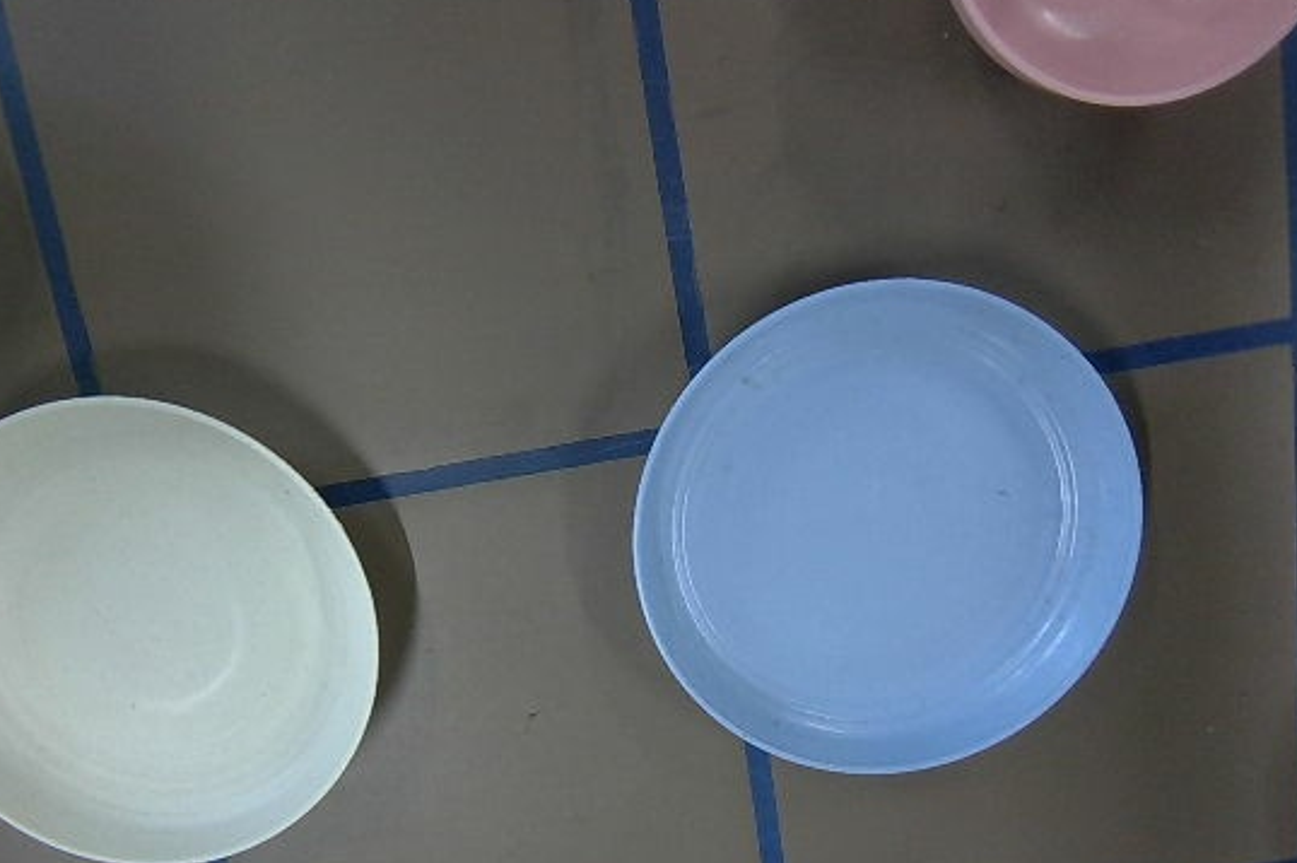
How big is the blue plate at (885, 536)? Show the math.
Real size ≈ 20.1 cm
Edges: (635, 526), (1139, 526)
Size in pixels = 1139 - 635 = 504 px
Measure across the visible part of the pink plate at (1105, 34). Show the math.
Real size ≈ 10.5 cm
Edges: (972, 34), (1283, 34)
Size in pixels = 1283 - 972 = 311 px
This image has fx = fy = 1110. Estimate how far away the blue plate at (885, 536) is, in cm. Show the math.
Distance from the camera = focal length · real size / size in pixels = 1110 · 20.1 / 504 = 44.3 cm
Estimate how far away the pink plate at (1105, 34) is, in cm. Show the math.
Distance from the camera = focal length · real size / size in pixels = 1110 · 10.5 / 311 = 37.5 cm
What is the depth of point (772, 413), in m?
0.451
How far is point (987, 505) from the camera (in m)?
0.463
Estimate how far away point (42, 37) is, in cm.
42.5
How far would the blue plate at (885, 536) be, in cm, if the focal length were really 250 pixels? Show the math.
Distance from the camera = focal length · real size / size in pixels = 250 · 20.1 / 504 = 10.0 cm
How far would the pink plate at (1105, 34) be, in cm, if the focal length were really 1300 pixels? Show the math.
Distance from the camera = focal length · real size / size in pixels = 1300 · 10.5 / 311 = 43.9 cm
